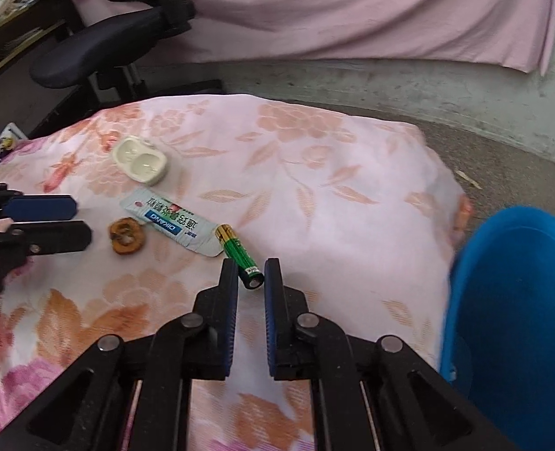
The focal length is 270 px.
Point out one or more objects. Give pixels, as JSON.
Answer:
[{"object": "blue bin", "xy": [527, 316]}, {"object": "battery", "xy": [239, 256]}]

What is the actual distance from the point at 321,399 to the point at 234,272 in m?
0.07

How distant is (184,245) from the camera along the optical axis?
147 millimetres

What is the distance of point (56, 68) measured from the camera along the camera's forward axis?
37.5 cm

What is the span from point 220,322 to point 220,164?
0.405 ft

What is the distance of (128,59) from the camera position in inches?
21.06

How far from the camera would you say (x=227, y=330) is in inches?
3.16

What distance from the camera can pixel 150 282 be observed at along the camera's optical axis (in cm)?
13.2

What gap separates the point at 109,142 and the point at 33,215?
0.325ft

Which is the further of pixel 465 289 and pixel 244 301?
pixel 465 289

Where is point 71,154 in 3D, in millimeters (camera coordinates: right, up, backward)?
(-190, 62, -191)

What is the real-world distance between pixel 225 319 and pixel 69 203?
152mm

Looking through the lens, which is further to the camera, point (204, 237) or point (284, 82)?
point (284, 82)

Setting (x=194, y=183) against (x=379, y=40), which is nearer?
(x=194, y=183)

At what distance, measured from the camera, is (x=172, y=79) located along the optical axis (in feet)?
3.34

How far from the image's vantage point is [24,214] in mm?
124

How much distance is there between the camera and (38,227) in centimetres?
10.4

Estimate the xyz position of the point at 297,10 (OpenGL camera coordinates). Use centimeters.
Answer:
(8.2, 65.9, -64.2)
